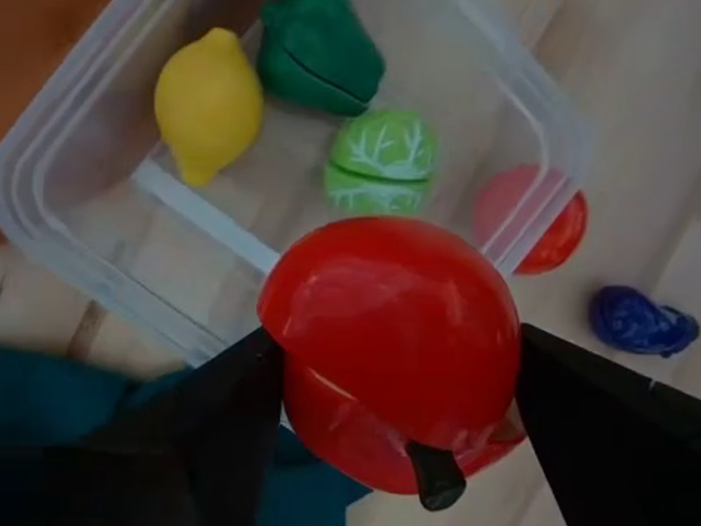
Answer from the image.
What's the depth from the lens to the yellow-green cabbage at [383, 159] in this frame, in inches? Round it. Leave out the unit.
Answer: 8
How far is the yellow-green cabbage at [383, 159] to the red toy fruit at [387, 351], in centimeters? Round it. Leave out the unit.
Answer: 13
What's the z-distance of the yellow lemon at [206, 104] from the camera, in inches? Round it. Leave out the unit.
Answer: 7
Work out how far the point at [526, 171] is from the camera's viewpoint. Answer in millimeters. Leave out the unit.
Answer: 210
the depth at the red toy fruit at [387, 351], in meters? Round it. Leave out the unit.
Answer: 0.08
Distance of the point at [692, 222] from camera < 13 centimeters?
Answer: no
